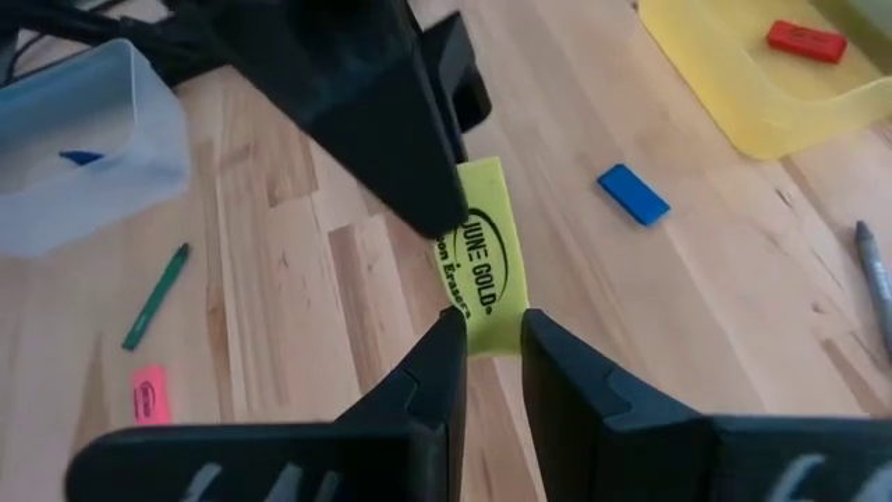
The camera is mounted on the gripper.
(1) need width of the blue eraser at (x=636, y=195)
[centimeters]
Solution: I'd put it at 2.4cm.
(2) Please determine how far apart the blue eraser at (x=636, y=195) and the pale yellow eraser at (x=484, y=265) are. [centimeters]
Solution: About 22.3cm apart.
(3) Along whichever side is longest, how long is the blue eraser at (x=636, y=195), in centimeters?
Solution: around 5.0cm
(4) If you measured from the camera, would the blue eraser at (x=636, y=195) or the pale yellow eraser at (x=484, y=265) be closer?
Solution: Looks like the pale yellow eraser.
